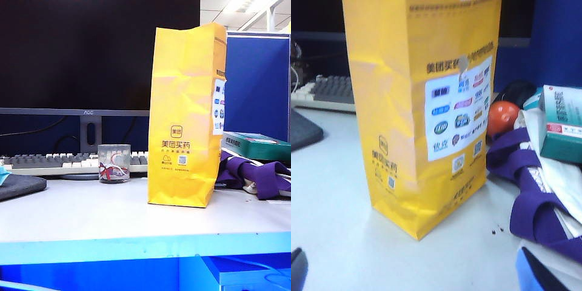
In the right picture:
How far should I advance the hand so its fingertips are level with the purple-and-white cloth bag at [549, 201]? In cm, please. Digits only.
=> 16.2
How far to the left or right of where the gripper is pointing is the purple-and-white cloth bag at [549, 201]? In cm, please. Digits only. Positive means right.
=> 12.6
